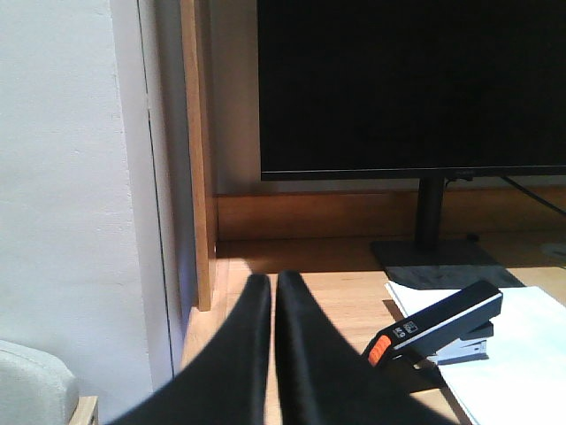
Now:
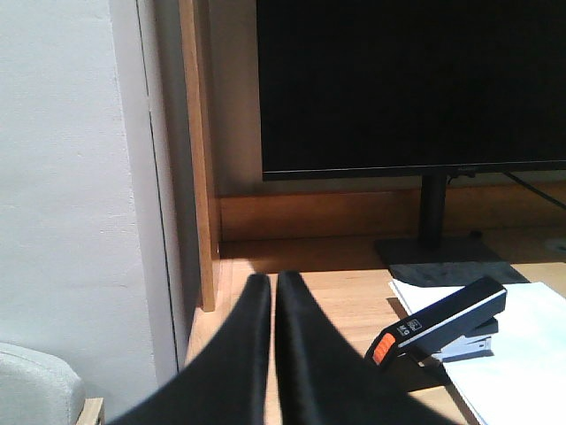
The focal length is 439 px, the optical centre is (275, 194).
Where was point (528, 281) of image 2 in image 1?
[523, 285]
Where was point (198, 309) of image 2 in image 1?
[194, 308]
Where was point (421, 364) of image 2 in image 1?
[416, 366]
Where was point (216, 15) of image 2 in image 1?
[216, 14]
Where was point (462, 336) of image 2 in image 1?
[458, 339]
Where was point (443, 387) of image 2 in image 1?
[438, 389]
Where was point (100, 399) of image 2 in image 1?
[94, 398]
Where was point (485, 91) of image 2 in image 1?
[484, 95]
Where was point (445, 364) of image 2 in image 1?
[440, 367]
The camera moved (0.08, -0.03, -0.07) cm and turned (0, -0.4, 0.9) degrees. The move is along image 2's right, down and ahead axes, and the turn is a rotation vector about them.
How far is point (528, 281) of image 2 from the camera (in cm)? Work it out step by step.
Match in image 1: (523, 285)
Lens distortion: small
Without the rotation = (523, 285) rotated by (0, 0.4, -0.9) degrees = (528, 281)
Shift in x = 528 - 528 = 0 px, too small to triangulate
Depth by eye ≈ 59.4 cm
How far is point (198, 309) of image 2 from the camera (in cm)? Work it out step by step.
Match in image 1: (194, 308)
Lens distortion: small
Without the rotation = (194, 308) rotated by (0, 0.4, -0.9) degrees = (199, 309)
Shift in x = 199 - 198 = 1 px, too small to triangulate
Depth by eye ≈ 53.9 cm
